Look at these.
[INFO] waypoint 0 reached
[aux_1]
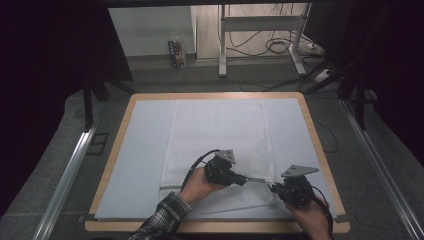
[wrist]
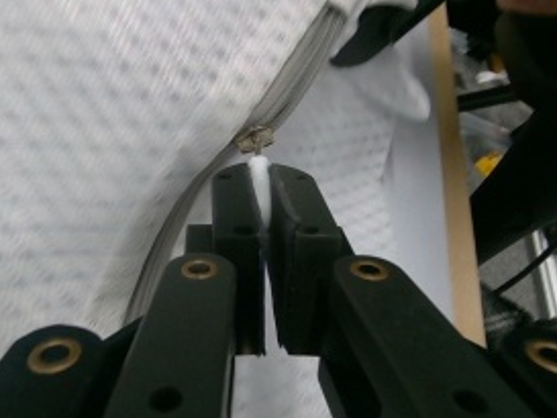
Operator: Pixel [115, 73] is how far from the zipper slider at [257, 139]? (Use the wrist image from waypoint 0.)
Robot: 0.055 m.
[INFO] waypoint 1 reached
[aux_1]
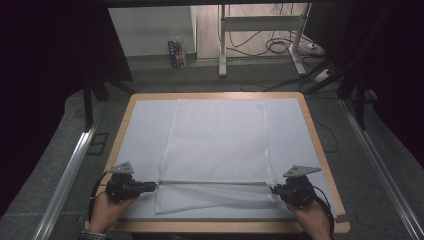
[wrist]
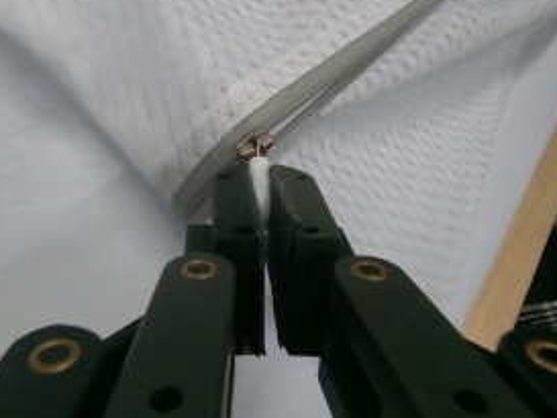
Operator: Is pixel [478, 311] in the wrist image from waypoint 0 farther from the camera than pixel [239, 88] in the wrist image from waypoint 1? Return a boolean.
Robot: True
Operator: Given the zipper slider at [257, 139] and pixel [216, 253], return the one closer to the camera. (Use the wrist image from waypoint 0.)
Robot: Pixel [216, 253].
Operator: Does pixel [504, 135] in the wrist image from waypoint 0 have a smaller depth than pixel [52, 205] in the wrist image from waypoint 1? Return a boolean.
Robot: False
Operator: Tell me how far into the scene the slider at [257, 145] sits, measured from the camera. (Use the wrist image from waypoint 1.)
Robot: 0.128 m.
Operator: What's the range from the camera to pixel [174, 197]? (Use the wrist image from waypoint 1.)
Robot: 0.123 m.
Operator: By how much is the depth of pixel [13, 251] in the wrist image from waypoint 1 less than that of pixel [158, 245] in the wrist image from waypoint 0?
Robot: 0.023 m.
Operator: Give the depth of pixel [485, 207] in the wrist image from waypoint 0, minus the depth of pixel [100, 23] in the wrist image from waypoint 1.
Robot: 0.253 m.
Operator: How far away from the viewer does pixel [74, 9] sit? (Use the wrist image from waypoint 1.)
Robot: 0.135 m.
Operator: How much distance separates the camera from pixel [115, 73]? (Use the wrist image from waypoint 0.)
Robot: 0.142 m.
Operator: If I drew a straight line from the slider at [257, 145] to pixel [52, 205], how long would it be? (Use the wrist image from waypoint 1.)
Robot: 0.063 m.
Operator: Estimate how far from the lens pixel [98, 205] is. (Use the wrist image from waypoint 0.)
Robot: 0.135 m.
